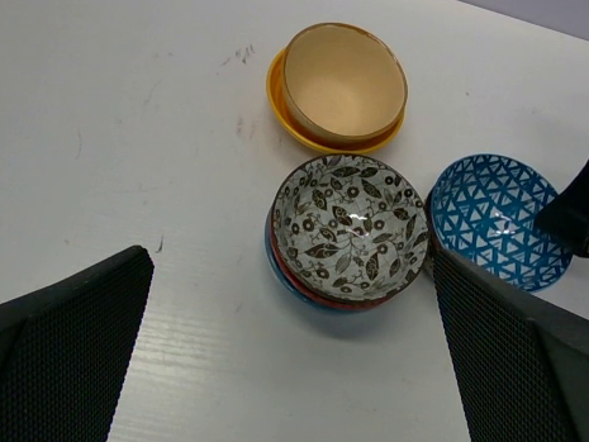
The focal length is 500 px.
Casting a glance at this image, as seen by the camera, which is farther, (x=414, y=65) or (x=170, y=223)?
(x=414, y=65)

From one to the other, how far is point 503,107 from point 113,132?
0.401 meters

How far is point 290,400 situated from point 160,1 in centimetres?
39.4

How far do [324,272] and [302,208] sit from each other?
0.054 meters

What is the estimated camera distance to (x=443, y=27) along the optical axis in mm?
558

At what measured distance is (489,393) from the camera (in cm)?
10.5

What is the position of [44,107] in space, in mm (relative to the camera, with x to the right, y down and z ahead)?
(-212, -97, 422)

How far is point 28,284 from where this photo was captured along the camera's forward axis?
1.202ft

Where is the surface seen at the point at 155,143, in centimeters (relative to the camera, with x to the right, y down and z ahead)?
(-12.0, -6.7, 43.0)

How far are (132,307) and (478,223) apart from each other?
13.44 inches

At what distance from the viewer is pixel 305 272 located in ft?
1.218

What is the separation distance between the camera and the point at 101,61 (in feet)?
1.478

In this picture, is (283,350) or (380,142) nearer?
(283,350)

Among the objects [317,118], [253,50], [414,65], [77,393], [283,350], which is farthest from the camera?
[414,65]

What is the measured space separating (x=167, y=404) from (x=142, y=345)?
0.046 metres

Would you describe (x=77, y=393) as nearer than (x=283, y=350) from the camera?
Yes

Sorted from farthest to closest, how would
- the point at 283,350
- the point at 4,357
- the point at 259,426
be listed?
the point at 283,350 > the point at 259,426 > the point at 4,357

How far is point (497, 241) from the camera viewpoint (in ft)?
1.328

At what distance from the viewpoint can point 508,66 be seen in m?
0.557

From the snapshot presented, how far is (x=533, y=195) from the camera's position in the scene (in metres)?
0.397

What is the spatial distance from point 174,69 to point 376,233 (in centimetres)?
24.4

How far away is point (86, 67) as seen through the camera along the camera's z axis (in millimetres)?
445

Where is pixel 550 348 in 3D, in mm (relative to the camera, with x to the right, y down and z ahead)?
(41, 20, 78)
